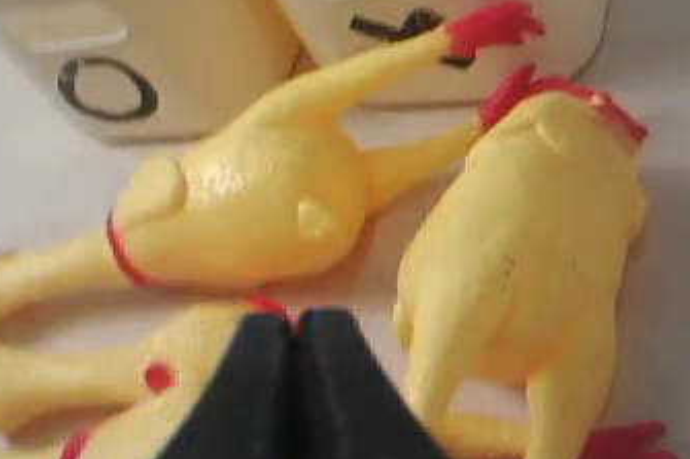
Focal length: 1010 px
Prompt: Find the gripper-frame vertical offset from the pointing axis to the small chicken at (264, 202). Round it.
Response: Move 5 inches down.

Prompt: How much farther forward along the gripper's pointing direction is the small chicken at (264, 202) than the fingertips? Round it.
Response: Looks like 12 inches.

